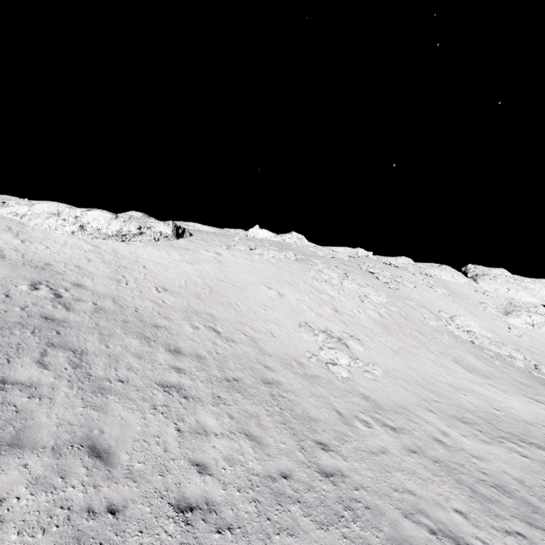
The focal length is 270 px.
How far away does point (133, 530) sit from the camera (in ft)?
17.0

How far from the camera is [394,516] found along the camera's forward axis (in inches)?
283

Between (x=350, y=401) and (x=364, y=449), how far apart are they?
2.66m

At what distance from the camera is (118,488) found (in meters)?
5.79

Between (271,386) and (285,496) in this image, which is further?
(271,386)

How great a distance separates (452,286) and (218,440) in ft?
175

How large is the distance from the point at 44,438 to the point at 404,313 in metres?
26.0

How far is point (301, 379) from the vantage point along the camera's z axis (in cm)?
1254

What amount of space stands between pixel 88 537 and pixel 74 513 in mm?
549

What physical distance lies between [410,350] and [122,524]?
62.7 ft

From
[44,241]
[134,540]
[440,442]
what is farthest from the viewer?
[44,241]

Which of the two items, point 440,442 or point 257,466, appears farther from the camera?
point 440,442

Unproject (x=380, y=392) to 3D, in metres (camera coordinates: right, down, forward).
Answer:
(5.33, 5.96, 13.48)

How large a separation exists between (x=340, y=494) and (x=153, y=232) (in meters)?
25.4

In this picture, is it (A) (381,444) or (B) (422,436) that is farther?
(B) (422,436)

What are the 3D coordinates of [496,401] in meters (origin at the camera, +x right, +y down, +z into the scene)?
(13.29, 7.67, 16.20)

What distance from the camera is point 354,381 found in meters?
13.8

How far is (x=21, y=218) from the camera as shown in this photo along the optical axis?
23812 millimetres

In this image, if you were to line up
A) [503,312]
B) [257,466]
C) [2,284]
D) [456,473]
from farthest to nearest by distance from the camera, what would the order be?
[503,312]
[2,284]
[456,473]
[257,466]

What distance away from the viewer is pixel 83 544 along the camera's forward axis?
4.72 meters

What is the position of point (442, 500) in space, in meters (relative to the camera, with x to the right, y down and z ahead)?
(5.08, 6.81, 8.14)

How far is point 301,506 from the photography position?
674 cm

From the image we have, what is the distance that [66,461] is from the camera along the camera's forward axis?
5.93 meters
